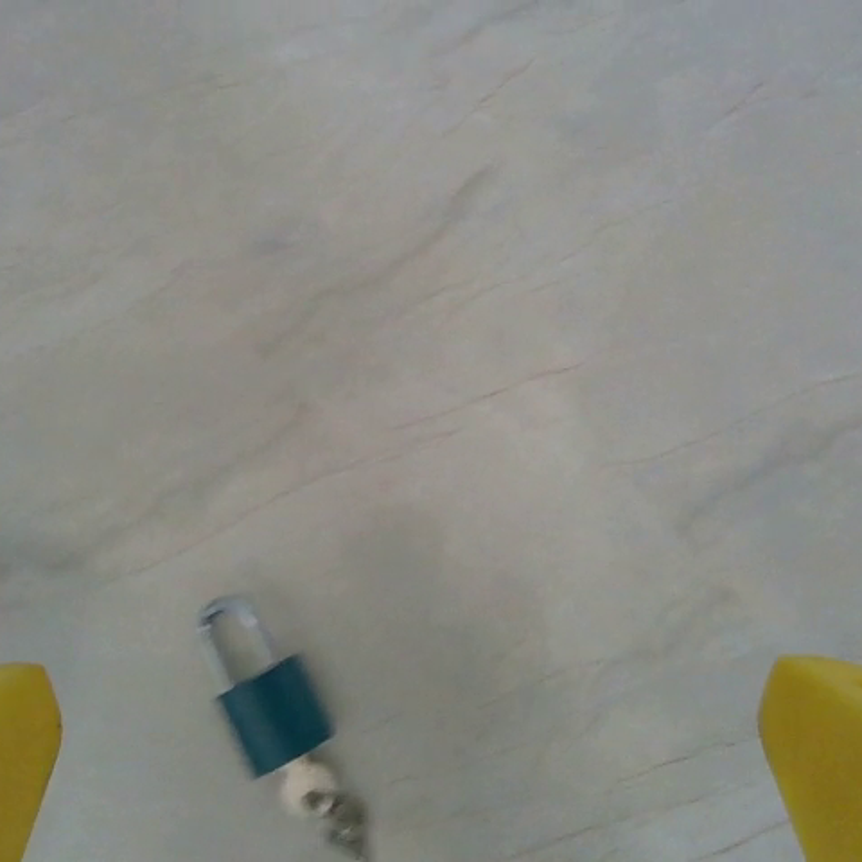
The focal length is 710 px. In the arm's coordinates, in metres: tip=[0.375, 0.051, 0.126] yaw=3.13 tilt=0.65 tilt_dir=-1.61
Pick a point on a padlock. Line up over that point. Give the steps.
Padlock: pixel (264, 701)
Where the gripper would land: (395, 629)
Error right in the picture ≈ -0.036 m
Error up in the picture ≈ -0.018 m
Picture right, in the arm's axes = (cos(yaw), sin(yaw)) = (cos(3.13), sin(3.13)) = (-1.000, 0.012)
Picture up, in the arm's axes = (-sin(yaw), cos(yaw)) = (-0.012, -1.000)
Move = error right × picture right + error up × picture up = -0.036 × (-1.000, 0.012) + (-0.018) × (-0.012, -1.000) = (0.036, 0.018) m
Goal = tip + move = (0.375, 0.051) + (0.036, 0.018) = (0.411, 0.069) m
Length of the move = √(0.036² + 0.018²) = 0.040 m
Lined up before the move (within 0.02 m)? 0.040 ≥ 0.02, so no
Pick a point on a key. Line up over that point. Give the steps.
Key: pixel (315, 800)
Where the gripper would land: (395, 629)
Error right in the picture ≈ -0.022 m
Error up in the picture ≈ -0.046 m
Picture right, in the arm's axes = (cos(yaw), sin(yaw)) = (cos(3.13), sin(3.13)) = (-1.000, 0.012)
Picture up, in the arm's axes = (-sin(yaw), cos(yaw)) = (-0.012, -1.000)
Move = error right × picture right + error up × picture up = -0.022 × (-1.000, 0.012) + (-0.046) × (-0.012, -1.000) = (0.023, 0.046) m
Goal = tip + move = (0.375, 0.051) + (0.023, 0.046) = (0.398, 0.097) m
Length of the move = √(0.023² + 0.046²) = 0.051 m
Lined up before the move (within 0.02 m)? 0.051 ≥ 0.02, so no
